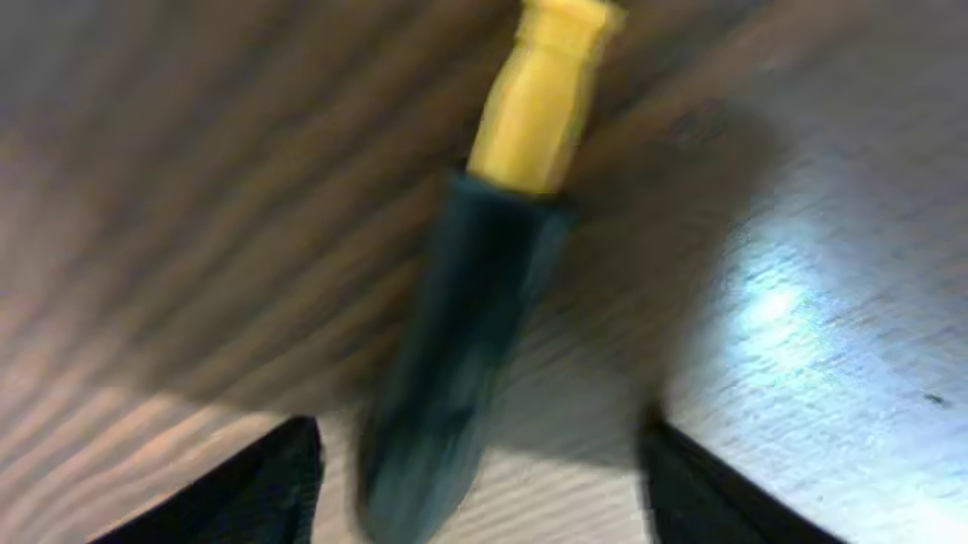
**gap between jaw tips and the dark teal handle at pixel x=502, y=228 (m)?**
Roughly 0.047 m.

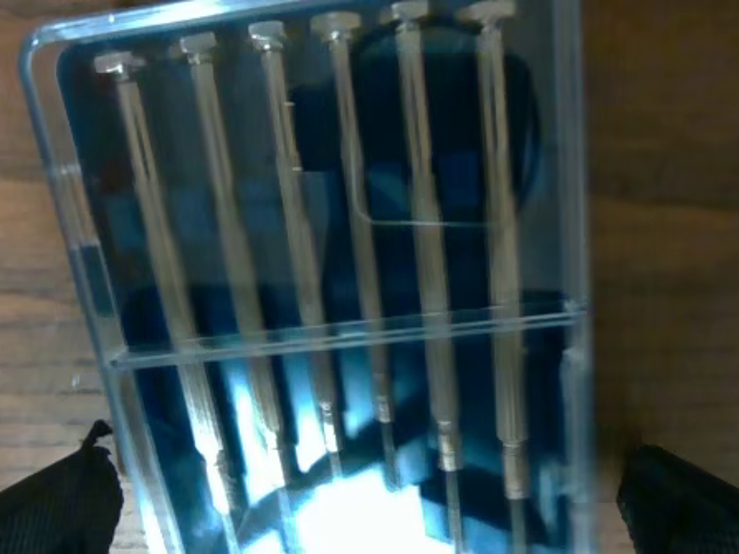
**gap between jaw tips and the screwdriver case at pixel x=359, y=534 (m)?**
Roughly 0.011 m.

